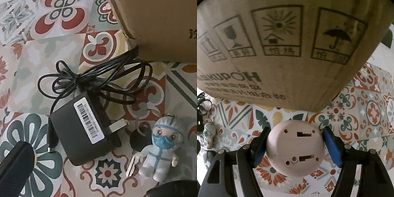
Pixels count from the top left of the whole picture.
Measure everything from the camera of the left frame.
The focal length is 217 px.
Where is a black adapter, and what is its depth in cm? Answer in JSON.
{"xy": [84, 130], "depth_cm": 16.9}
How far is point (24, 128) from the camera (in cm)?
21.9
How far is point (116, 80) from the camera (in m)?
0.21
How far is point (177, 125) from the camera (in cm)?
15.7
